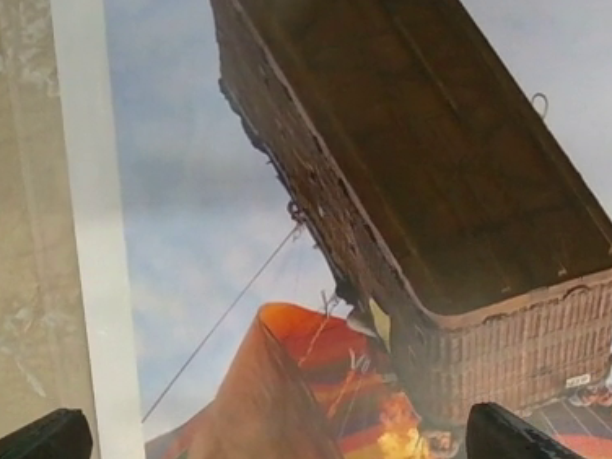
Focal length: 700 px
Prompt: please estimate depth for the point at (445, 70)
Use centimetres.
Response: around 23.9 cm

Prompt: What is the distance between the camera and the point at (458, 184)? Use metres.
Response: around 0.245 m

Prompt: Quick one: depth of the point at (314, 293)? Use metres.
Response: around 0.249 m

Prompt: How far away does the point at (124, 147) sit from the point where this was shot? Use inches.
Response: around 9.5 in

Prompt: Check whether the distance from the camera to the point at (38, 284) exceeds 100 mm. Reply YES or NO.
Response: YES

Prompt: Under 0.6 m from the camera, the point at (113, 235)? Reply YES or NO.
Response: YES

